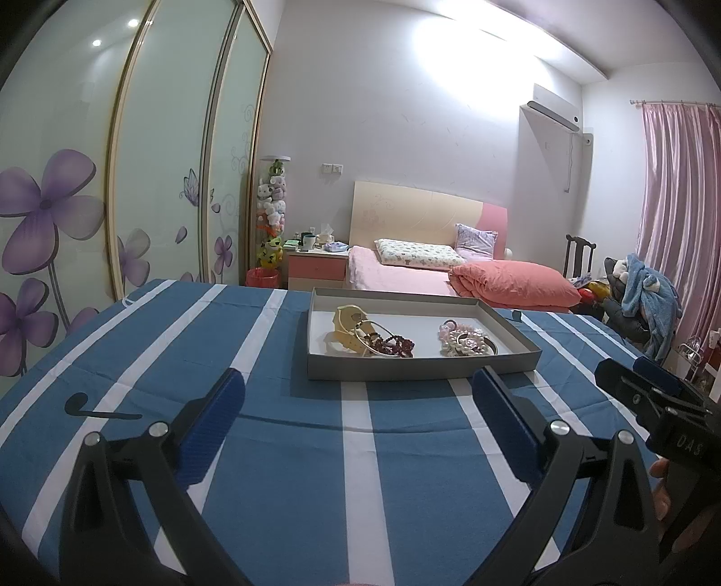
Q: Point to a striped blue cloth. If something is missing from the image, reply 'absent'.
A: (361, 473)
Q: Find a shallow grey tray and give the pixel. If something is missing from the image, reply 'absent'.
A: (419, 372)
